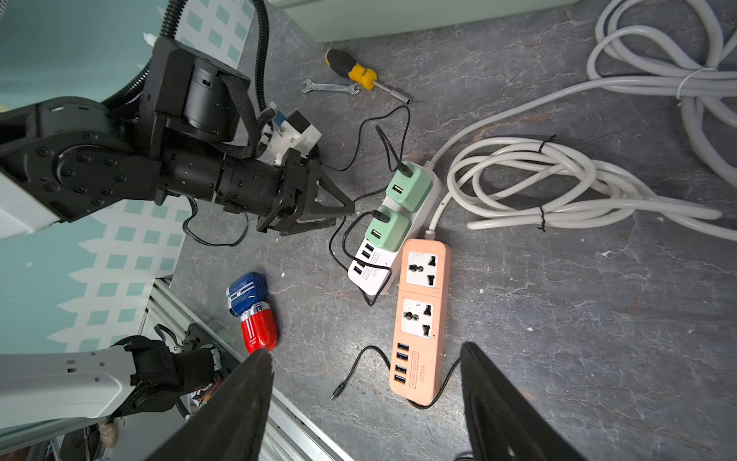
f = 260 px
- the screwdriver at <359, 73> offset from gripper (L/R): left by 0.9cm
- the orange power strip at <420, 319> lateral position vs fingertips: right by 6.1cm
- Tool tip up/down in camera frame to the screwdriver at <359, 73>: up
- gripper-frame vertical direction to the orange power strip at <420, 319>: down
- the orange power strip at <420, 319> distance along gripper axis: 14.5cm
